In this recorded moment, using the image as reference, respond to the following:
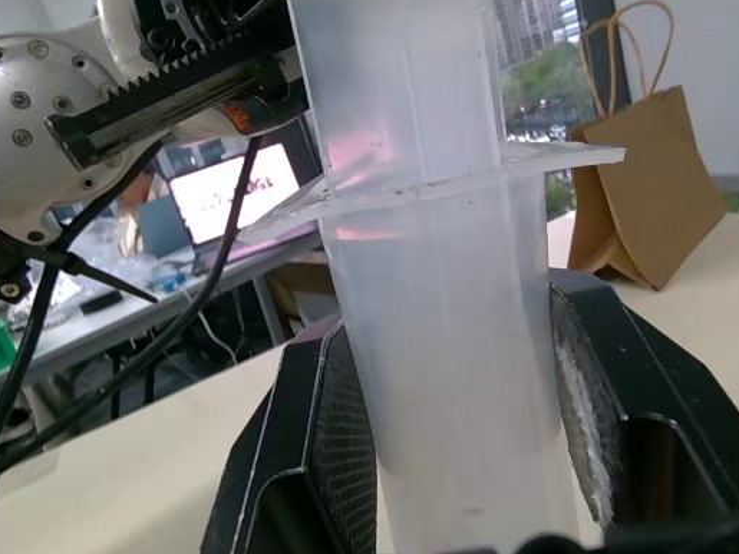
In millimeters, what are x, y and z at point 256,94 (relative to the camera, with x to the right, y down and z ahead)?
(-26, -42, 130)

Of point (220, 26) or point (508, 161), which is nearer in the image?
point (508, 161)

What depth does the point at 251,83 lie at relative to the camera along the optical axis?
5.02 inches

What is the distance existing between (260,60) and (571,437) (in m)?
0.097

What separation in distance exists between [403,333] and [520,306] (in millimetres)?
18

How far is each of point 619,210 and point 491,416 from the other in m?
0.431

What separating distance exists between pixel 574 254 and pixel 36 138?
441 millimetres

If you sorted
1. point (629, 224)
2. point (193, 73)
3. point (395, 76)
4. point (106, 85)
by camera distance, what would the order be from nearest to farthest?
point (395, 76) → point (193, 73) → point (106, 85) → point (629, 224)

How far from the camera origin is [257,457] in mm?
65

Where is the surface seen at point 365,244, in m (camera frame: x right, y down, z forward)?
(-0.001, -0.005, 0.081)

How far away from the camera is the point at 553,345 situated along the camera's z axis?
0.089 metres

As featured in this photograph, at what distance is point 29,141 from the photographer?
0.627ft

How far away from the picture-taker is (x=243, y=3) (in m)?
0.129

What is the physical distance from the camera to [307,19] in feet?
0.268

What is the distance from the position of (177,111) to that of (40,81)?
0.314 feet

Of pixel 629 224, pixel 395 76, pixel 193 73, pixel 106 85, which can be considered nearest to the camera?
pixel 395 76

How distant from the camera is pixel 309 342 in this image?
87mm

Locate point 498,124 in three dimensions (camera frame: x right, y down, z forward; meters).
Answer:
(0.018, -0.022, 0.080)

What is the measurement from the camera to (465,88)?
0.259 ft

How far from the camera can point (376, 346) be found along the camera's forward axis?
0.086 m

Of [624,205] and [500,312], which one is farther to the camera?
[624,205]

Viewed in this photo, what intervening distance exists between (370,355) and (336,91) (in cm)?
3.9

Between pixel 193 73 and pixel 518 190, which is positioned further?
pixel 193 73
